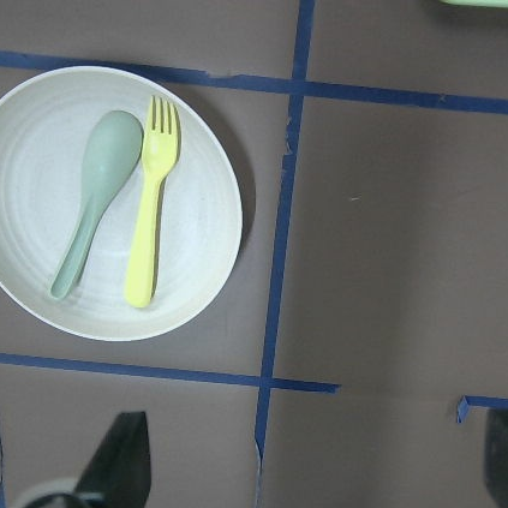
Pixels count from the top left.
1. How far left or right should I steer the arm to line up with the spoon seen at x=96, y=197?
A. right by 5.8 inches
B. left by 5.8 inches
B
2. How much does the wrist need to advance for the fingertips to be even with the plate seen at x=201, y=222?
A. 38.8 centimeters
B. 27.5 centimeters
B
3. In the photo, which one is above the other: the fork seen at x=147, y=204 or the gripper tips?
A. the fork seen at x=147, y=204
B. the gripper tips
A
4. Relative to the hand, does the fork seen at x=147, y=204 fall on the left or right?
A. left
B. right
A
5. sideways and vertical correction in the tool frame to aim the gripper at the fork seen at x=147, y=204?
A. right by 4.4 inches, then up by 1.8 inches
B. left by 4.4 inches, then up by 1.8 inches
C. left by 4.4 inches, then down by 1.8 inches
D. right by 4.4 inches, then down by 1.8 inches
B
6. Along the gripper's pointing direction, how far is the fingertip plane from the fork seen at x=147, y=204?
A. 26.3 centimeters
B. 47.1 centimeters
A
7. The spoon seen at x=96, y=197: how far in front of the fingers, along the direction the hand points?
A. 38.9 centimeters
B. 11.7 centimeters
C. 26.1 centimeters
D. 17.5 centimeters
C
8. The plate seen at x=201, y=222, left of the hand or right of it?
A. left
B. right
A
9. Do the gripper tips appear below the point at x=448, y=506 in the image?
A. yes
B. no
B
